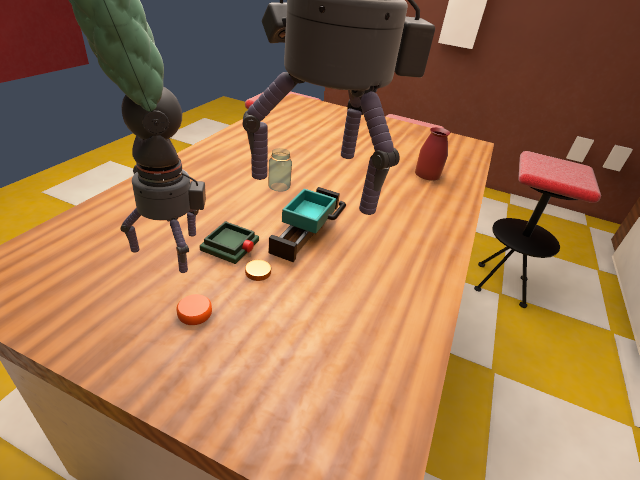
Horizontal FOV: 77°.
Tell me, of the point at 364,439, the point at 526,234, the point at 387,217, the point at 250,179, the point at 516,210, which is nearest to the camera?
the point at 364,439

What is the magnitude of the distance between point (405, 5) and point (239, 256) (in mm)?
749

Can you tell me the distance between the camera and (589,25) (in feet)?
8.69

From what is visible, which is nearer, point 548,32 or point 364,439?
point 364,439

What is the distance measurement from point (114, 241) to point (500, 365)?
70.89 inches

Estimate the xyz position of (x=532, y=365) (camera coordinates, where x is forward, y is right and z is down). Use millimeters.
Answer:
(1970, 1049, 620)

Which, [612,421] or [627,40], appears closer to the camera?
[612,421]

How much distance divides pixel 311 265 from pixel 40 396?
73.1cm

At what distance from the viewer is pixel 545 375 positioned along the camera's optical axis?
193.0 cm

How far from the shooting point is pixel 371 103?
280 mm

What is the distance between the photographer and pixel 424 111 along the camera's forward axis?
11.027 ft

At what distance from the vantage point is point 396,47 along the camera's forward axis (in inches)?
10.87

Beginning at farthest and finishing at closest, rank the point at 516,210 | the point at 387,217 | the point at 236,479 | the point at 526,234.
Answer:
1. the point at 516,210
2. the point at 526,234
3. the point at 387,217
4. the point at 236,479

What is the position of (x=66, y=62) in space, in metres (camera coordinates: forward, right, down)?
(4.846, -3.078, -2.155)

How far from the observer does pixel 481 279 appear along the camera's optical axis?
246.4 centimetres

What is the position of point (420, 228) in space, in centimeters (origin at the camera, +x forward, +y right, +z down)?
(114.9, 28.9, -3.3)

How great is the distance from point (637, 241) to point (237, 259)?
2.56 m

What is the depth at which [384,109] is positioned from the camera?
348.8cm

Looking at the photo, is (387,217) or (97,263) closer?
(97,263)

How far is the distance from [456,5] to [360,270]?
265.7 centimetres

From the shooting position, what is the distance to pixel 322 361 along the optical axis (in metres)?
0.75

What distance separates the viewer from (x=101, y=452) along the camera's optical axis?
101.0 cm

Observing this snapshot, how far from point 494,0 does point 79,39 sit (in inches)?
186.85
